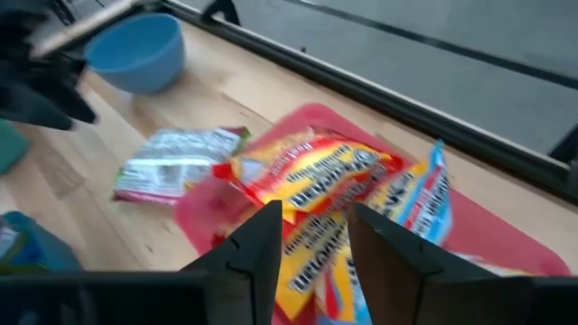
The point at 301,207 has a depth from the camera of 0.22 metres.
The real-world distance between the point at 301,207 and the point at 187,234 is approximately 0.11 metres.
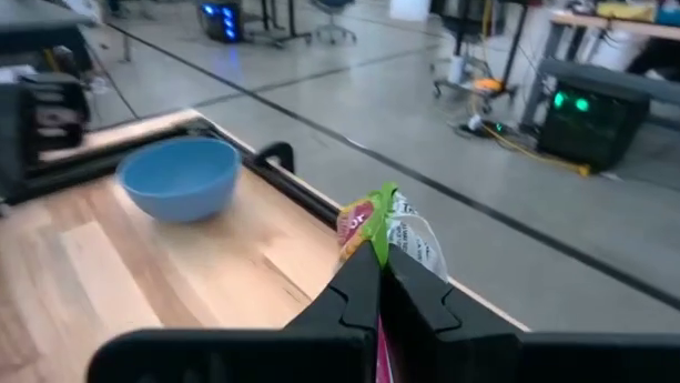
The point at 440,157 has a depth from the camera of 2.51 metres.
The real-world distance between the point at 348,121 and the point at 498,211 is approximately 1.42 metres.
